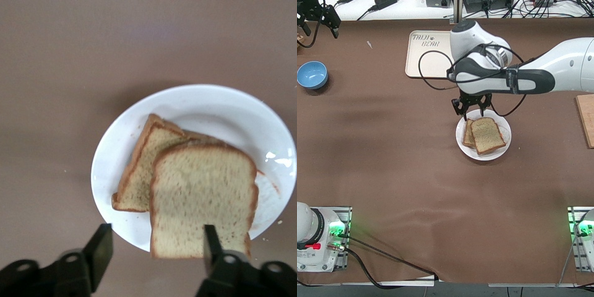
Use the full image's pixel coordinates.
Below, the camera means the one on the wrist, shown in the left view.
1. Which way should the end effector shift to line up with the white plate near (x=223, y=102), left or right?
The answer is right.
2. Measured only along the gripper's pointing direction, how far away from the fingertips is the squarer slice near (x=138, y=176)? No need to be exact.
About 88 mm along the axis.
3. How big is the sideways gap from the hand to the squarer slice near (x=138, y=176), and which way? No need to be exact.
I'd say 27 mm left.
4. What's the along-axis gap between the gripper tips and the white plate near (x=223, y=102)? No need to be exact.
Roughly 76 mm.
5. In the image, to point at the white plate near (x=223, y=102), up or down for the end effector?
Up, toward the white plate near (x=223, y=102).
